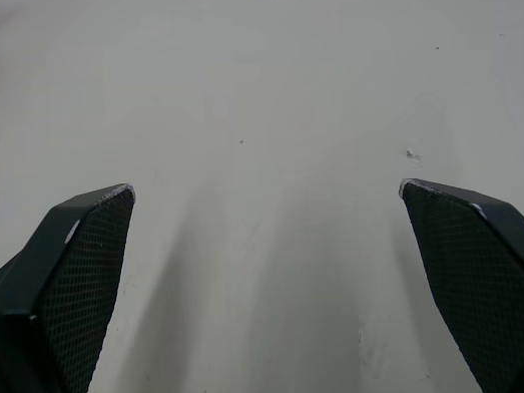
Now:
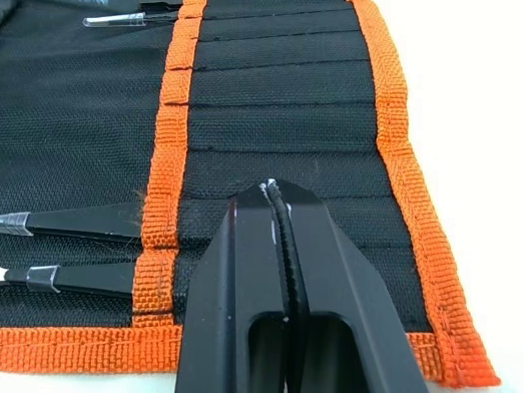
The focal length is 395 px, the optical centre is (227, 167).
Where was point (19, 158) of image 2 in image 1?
out of view
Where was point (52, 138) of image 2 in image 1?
out of view
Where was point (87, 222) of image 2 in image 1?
out of view
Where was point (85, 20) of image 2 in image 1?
out of view
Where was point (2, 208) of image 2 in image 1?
out of view
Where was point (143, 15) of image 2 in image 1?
out of view
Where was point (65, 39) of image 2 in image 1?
out of view
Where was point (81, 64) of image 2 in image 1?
out of view
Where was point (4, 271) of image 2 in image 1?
out of view
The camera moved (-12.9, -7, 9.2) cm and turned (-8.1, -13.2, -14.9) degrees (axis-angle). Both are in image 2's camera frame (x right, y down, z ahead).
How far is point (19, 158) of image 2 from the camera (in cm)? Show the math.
Match in image 1: out of view, so can't triangulate
Depth ≈ 12.6 cm
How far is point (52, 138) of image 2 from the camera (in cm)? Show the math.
Match in image 1: out of view, so can't triangulate
Depth ≈ 12.9 cm
